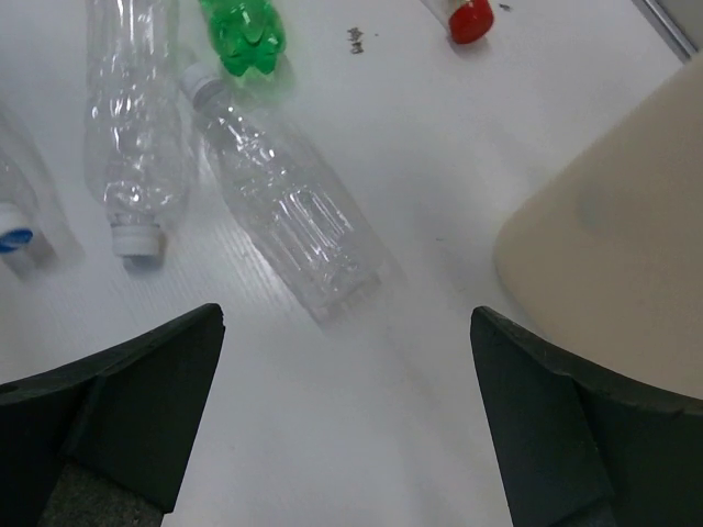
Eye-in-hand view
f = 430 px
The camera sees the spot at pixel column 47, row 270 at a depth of 0.318 m.
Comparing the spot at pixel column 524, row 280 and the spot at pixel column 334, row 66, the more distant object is the spot at pixel column 334, row 66.
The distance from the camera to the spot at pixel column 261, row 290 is 0.337 m.
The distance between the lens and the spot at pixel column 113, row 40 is 0.329 m.
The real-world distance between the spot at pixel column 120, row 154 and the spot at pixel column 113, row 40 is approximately 0.087 m.
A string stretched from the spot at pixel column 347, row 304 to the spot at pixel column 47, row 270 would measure 0.226 m.
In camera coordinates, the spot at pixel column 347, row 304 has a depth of 0.345 m.
